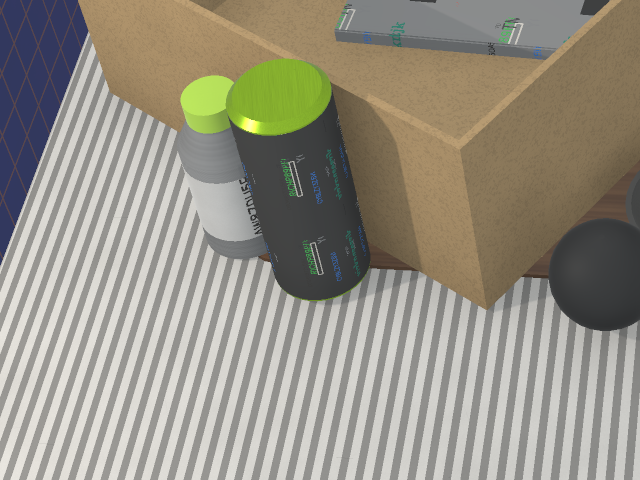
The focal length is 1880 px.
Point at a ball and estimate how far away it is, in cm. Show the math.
Pixel: (598, 274)
Opposite edges: (594, 219), (594, 329)
Span in the image = 329 - 219 = 110 px
Physical span ≈ 5.5 cm
Distance from the camera = focal length · physical span / span in the image = 1880 · 5.5 / 110 = 94.0 cm
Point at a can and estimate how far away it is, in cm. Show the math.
Pixel: (299, 178)
Opposite edges: (250, 192), (349, 167)
Span in the image = √((349 - 250)² + (192 - 167)²) = 102 px
Physical span ≈ 5.2 cm
Distance from the camera = focal length · physical span / span in the image = 1880 · 5.2 / 102 = 95.8 cm
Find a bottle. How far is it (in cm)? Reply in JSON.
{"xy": [217, 171], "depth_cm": 98.5}
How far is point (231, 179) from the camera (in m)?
0.99
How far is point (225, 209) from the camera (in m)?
1.01
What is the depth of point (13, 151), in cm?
170.0
